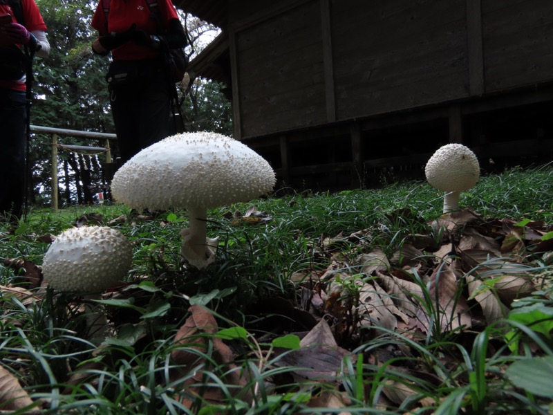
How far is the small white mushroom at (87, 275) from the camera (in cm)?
32.6
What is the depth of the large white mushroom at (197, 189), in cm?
32.9
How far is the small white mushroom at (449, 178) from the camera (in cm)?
59.4
